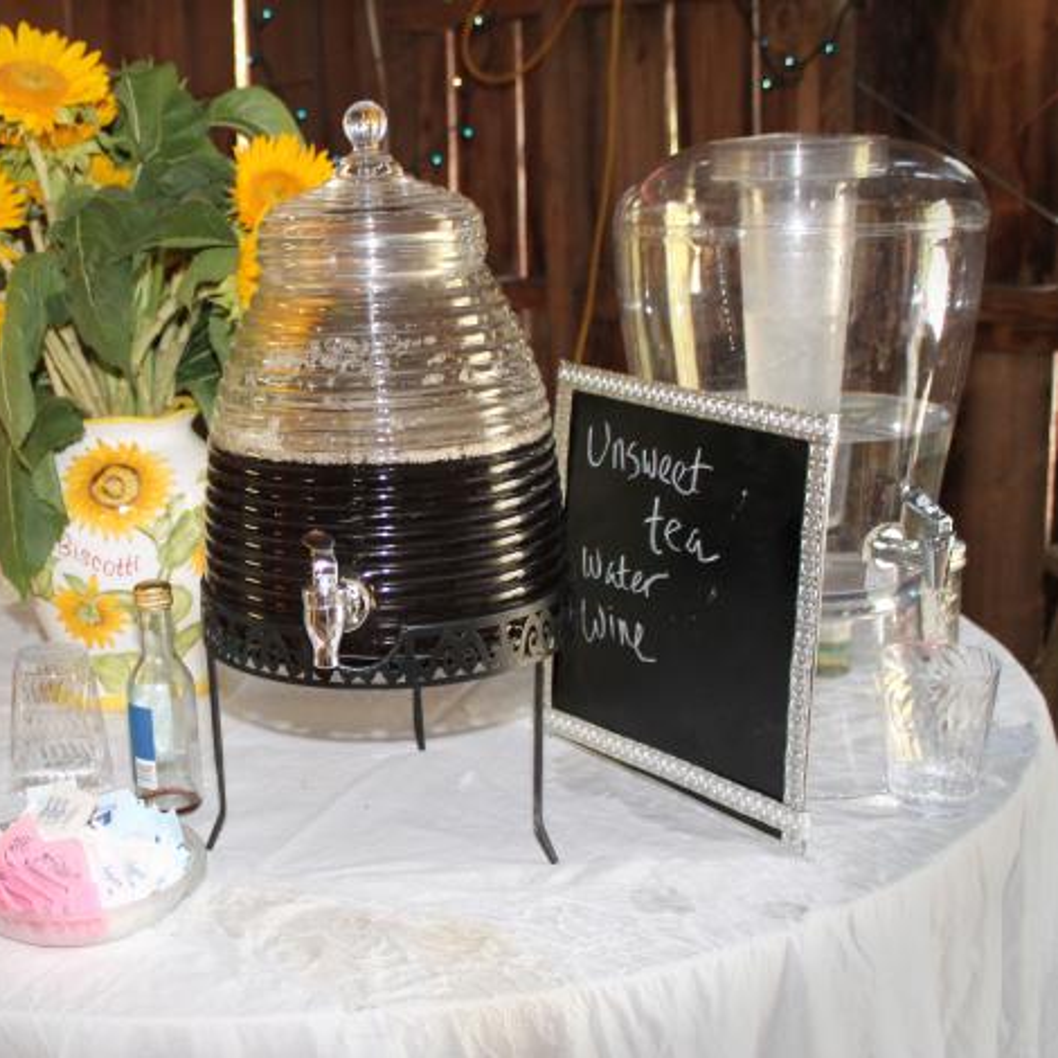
Query: How far away does the black metal dispenser stand at pixel x=392, y=671 sit from the point where this was shot? Reply in plain English.
Result: The estimated depth of the black metal dispenser stand at pixel x=392, y=671 from the camera is 162cm.
Query: From the sunflower bouquet at pixel x=64, y=244, how far is the clear glass bottle with label at pixel x=163, y=710? Reply in plain English.
Result: In the real scene, the sunflower bouquet at pixel x=64, y=244 and the clear glass bottle with label at pixel x=163, y=710 are separated by 32cm, point to point.
Query: what is distance of the clear glass bottle with label at pixel x=163, y=710 to the camera
Reply in plain English.
Result: From where the picture was taken, the clear glass bottle with label at pixel x=163, y=710 is about 176cm away.
Query: I want to know how far the clear glass jar at pixel x=813, y=302 is from the camera. Reply in plain English.
Result: The distance between the camera and the clear glass jar at pixel x=813, y=302 comes out to 185cm.
Query: Depth check: which is nearer the camera, the white ceramic vase at pixel x=127, y=541 or the point at x=392, y=464? Reply in plain English.
Result: From the camera's viewpoint, the closer of the white ceramic vase at pixel x=127, y=541 and the point at x=392, y=464 is the point at x=392, y=464.
Query: How far apart are the white ceramic vase at pixel x=127, y=541 and the point at x=334, y=541 in real space, point to point? Reply in plain English.
Result: In the real scene, the white ceramic vase at pixel x=127, y=541 and the point at x=334, y=541 are separated by 28cm, point to point.
Query: What's the range from the camera to the sunflower bouquet at pixel x=64, y=244? Reply in plain English.
Result: The z-distance from the camera to the sunflower bouquet at pixel x=64, y=244 is 181cm.
Query: Could you estimate how far the glass beverage dispenser at pixel x=377, y=442 is from the camera? Reply in plain English.
Result: The camera sees the glass beverage dispenser at pixel x=377, y=442 at a depth of 162cm.
